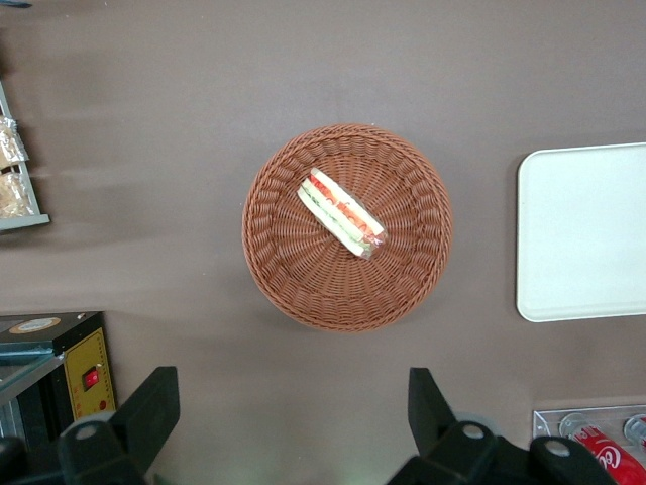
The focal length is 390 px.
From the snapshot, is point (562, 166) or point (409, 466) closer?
point (409, 466)

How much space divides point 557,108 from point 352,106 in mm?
299

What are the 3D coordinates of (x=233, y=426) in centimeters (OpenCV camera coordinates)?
(-15.6, 30.3, 66.0)

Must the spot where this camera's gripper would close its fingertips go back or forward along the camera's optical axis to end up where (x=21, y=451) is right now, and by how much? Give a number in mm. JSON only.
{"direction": "back", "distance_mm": 58}

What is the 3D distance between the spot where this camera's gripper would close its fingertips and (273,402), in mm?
536

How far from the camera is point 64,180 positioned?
58.9 cm

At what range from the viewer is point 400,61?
1.828ft

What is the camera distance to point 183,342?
63.4 cm

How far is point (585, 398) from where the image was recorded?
64.7cm

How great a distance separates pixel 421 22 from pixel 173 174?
1.379 ft

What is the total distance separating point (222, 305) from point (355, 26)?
459mm

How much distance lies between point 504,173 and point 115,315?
64.6cm

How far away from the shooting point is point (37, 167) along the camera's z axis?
58.6 centimetres

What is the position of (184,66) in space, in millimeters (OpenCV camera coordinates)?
(-203, -261, 560)

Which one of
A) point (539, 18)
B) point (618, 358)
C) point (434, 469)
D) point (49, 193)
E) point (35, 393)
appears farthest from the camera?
point (618, 358)

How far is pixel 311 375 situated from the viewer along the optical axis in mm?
643

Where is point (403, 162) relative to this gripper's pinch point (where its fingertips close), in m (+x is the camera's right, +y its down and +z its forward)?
(0.119, -0.171, 0.378)

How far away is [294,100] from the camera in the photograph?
567mm

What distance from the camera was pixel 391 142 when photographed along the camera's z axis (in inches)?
20.44

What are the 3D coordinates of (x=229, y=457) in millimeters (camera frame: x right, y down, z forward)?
(-165, 360, 670)

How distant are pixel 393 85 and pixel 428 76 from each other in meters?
0.052

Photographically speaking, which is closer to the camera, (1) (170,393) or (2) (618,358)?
(1) (170,393)

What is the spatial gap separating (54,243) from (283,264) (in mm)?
360

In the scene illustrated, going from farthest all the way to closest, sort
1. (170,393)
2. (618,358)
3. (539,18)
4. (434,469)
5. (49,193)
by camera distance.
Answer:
(618,358)
(49,193)
(539,18)
(170,393)
(434,469)

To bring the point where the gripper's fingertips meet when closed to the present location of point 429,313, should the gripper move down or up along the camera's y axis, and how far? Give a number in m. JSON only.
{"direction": "down", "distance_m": 0.052}

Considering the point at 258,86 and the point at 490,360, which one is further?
the point at 490,360

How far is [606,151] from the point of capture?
1.885 ft
